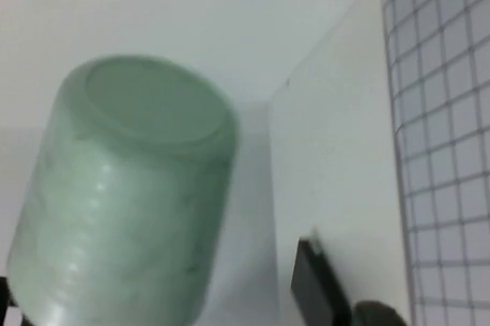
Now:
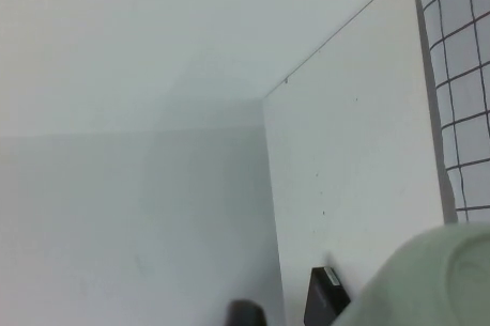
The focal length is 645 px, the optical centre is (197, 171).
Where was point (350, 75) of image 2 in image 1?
[335, 72]
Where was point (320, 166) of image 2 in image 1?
[310, 154]
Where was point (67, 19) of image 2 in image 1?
[101, 9]
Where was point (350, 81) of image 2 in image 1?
[335, 77]
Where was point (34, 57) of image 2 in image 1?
[72, 43]
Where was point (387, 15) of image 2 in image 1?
[362, 18]
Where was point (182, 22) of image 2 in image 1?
[194, 18]
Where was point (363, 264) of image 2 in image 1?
[338, 233]
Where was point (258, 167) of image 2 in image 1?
[263, 166]
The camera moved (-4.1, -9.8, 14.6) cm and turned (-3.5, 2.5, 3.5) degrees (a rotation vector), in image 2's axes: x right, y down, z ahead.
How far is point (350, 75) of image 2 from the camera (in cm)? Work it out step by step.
Same point in image 1: (335, 72)
Lens distortion: small
Without the rotation = (335, 72) rotated by (3.5, -2.5, -3.5) degrees = (300, 25)
Disparity in x = 300 − 350 = -50 px
Pixels from centre = 300 − 197 = 103 px
Depth = (focal length × move right − pixels from centre × move ahead) ÷ disparity = (645 × (-4.1) − 103 × 14.6) ÷ (-50) = (-2644.5 − 1503.8) ÷ (-50) = -4148.3 ÷ (-50) = 83.0 cm
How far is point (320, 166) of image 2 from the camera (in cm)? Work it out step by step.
Same point in image 1: (310, 154)
Lens distortion: small
Without the rotation = (310, 154) rotated by (3.5, -2.5, -3.5) degrees = (279, 109)
Disparity in y = 109 − 166 = -57 px
Pixels from centre = 109 − 171 = -62 px
Depth = (focal length × move down − pixels from centre × move ahead) ÷ disparity = (645 × (-9.8) − (-62) × 14.6) ÷ (-57) = (-6321 − (-905.2)) ÷ (-57) = -5415.8 ÷ (-57) = 95.0 cm
